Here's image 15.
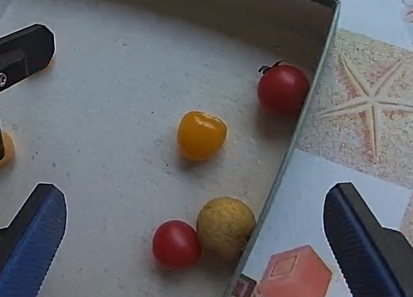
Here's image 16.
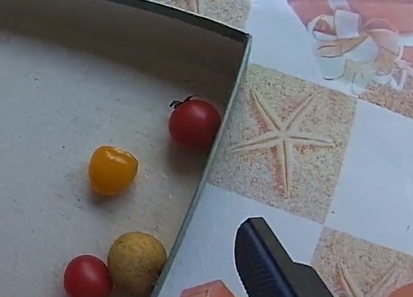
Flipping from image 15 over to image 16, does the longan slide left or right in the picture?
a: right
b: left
b
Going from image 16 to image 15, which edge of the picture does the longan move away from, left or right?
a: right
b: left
b
